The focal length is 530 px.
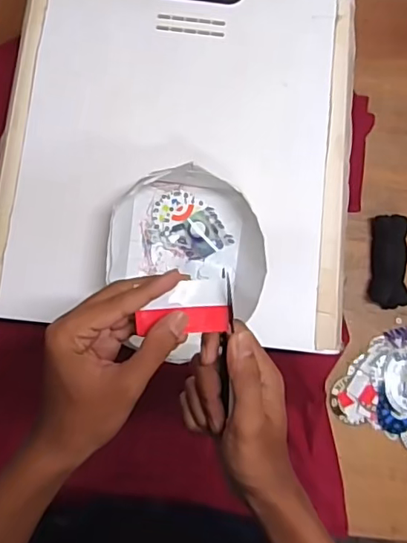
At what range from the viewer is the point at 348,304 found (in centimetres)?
77.7

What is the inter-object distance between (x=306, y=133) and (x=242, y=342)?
12.74 inches

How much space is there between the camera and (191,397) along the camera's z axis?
43.4cm

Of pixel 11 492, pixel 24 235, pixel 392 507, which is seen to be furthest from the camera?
pixel 392 507

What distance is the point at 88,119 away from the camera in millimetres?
590

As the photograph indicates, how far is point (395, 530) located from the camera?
75.5 centimetres

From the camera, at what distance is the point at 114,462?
0.724 m

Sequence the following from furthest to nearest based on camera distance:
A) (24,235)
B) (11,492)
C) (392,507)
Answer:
(392,507), (24,235), (11,492)

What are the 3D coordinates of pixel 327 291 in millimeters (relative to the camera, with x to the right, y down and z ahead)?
(135, 19, 599)

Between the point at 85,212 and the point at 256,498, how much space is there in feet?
1.117

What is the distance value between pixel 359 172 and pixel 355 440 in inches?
14.80

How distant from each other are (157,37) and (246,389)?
0.432 meters

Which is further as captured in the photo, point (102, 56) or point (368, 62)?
point (368, 62)

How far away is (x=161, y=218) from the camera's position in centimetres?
57.6

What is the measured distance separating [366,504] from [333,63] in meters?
0.570

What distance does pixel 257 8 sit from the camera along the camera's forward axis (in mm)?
614

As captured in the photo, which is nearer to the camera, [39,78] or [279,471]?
[279,471]

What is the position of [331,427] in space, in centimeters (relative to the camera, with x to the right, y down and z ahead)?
(17.0, 20.5, 75.6)

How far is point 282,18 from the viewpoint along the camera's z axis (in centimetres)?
61.6

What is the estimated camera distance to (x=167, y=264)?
57.6 cm

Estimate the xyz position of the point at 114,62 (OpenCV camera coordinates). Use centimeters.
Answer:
(-10.6, -25.0, 59.5)

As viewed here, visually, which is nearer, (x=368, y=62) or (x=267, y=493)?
(x=267, y=493)

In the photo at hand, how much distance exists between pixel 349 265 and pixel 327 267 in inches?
7.87
